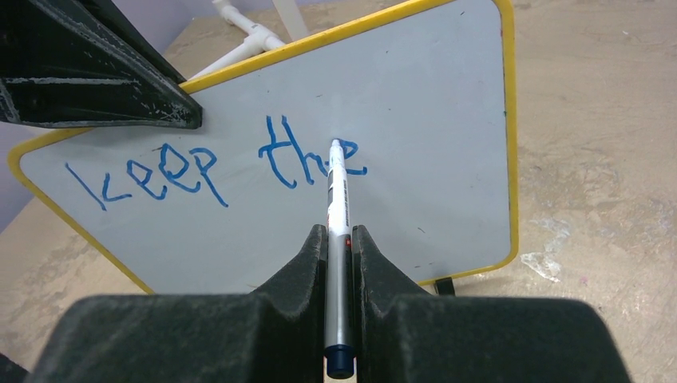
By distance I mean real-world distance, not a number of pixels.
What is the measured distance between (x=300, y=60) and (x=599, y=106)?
337 millimetres

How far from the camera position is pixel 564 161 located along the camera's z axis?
33.3cm

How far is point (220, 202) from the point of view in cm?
23.1

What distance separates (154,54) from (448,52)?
0.493ft

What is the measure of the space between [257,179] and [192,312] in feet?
0.635

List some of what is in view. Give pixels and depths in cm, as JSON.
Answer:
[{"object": "marker", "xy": [337, 199], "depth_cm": 16.1}, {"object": "whiteboard", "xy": [430, 96], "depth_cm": 19.1}]

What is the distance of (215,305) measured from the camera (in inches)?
1.33

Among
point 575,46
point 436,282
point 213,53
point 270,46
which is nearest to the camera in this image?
point 436,282

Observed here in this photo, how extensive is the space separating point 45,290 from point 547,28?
736 mm

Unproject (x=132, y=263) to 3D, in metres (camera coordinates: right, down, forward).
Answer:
(-0.163, 0.052, 0.263)

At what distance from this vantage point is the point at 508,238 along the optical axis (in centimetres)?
25.7

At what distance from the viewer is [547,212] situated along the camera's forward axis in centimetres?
31.0

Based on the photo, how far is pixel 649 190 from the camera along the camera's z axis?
11.58 inches

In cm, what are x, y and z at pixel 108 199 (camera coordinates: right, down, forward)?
(-15.7, 0.2, 22.8)

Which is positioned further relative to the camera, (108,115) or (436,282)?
(436,282)

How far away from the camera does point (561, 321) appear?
0.033 metres

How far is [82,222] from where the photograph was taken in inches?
9.39

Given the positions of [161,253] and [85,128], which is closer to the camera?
[85,128]
